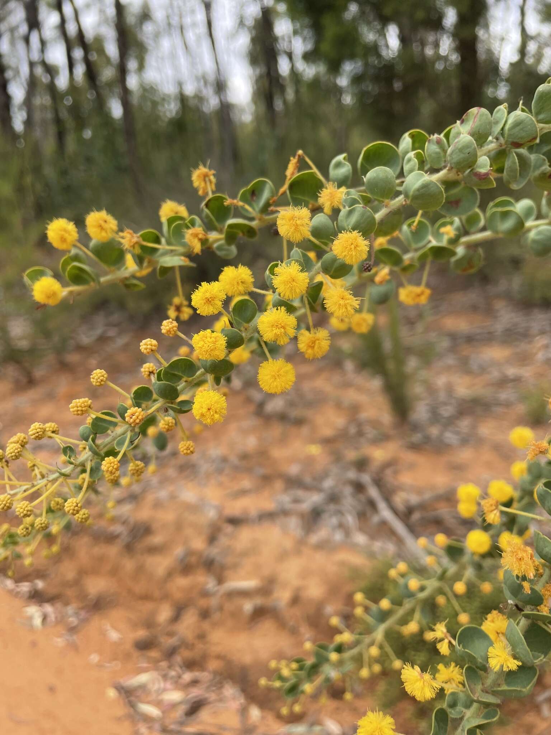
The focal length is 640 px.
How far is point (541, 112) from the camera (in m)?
0.152
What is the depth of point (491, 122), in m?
0.154
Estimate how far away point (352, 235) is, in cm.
14.5
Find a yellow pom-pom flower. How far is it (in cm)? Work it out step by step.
Pixel: (518, 558)
Opposite edges: (500, 537), (532, 578)
Apparent span = sqrt((532 - 500)^2 + (578 - 537)^2) = 52 px
True span ≈ 1.2 cm
Depth = focal length * true span / apparent span = 640 * 1.2 / 52 = 14.8 cm
